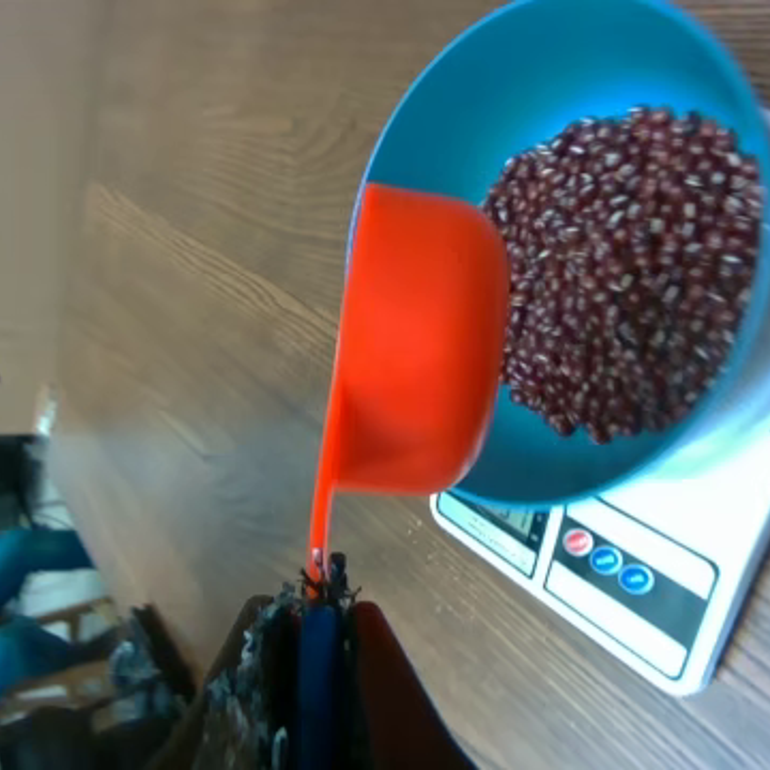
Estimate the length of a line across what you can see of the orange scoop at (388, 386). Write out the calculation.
Actual size ~ 3.0 cm
Edges: (333, 378), (492, 402)
Apparent size = sqrt((492 - 333)**2 + (402 - 378)**2) = 161 px
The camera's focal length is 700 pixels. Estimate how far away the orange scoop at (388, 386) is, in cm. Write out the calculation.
Distance from the camera = focal length * actual size / apparent size = 700 * 3.0 / 161 = 13.0 cm
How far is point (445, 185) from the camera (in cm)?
29.7
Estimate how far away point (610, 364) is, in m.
0.25
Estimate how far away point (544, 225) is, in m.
0.28
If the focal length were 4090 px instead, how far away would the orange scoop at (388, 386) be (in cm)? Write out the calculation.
Distance from the camera = focal length * actual size / apparent size = 4090 * 3.0 / 161 = 76.2 cm
